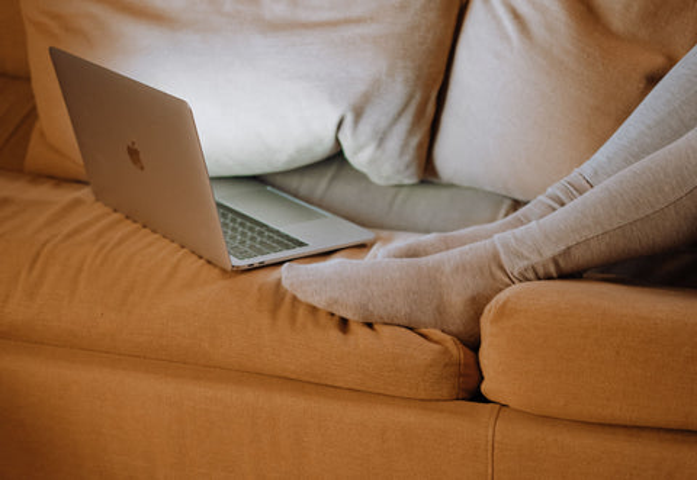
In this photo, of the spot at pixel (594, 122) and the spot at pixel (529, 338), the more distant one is the spot at pixel (594, 122).
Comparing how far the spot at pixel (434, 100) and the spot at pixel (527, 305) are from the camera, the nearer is the spot at pixel (527, 305).
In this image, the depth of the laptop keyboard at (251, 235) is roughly 1.4 m.
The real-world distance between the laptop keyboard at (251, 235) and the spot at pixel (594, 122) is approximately 0.4 m.
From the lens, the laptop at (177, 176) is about 1.3 m away.
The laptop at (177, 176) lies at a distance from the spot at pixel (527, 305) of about 0.4 m.
